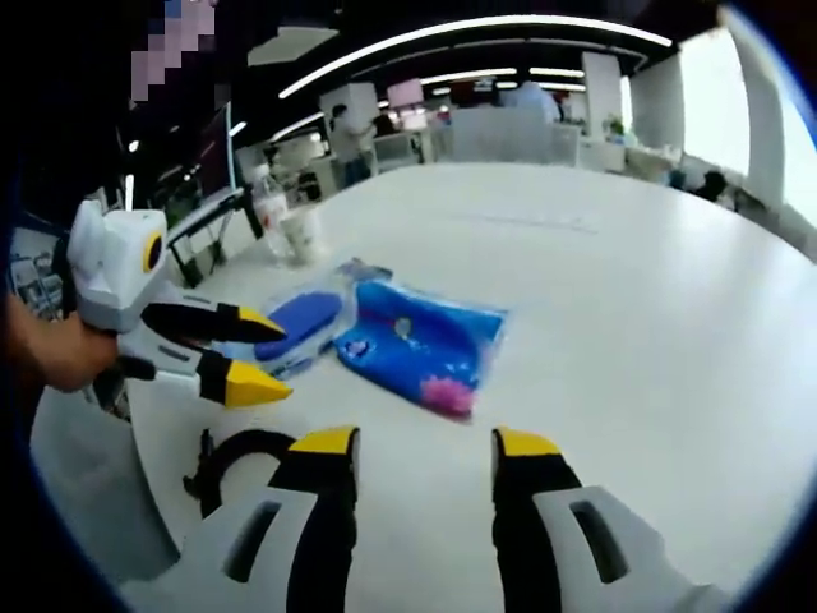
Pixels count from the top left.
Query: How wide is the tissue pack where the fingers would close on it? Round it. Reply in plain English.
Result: My estimate is 8 cm.
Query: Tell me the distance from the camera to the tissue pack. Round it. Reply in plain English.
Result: About 21 cm from the camera.
